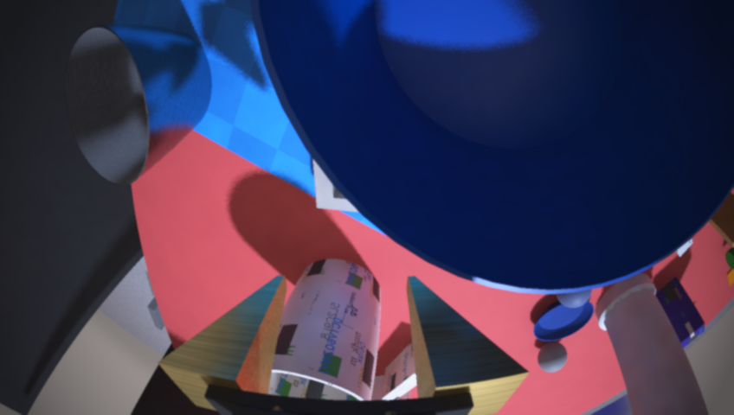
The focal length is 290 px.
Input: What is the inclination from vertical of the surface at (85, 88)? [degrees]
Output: 6
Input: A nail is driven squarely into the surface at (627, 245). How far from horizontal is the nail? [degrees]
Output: 2
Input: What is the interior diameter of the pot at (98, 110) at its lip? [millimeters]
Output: 118
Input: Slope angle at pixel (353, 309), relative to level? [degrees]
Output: 87
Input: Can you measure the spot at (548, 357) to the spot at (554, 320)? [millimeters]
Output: 56
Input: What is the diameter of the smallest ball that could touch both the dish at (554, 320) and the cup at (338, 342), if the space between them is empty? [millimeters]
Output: 179
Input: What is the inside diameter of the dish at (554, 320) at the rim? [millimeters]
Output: 77
